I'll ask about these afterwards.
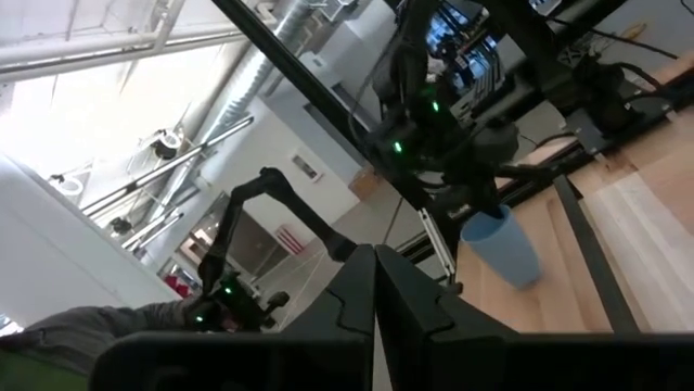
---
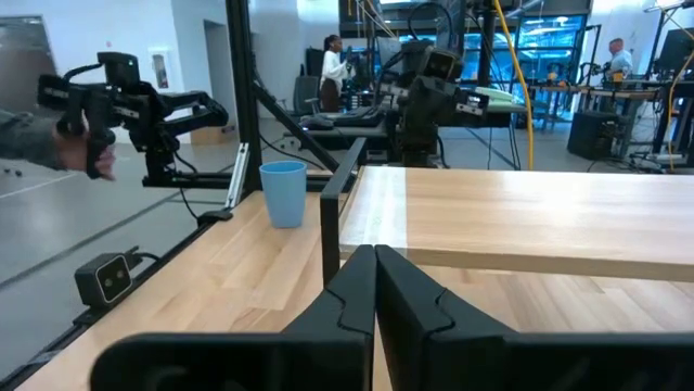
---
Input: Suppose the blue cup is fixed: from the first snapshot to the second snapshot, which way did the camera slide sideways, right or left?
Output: Right.
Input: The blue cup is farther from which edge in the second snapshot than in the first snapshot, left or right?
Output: Right.
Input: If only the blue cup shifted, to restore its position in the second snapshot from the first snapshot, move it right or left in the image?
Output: Left.
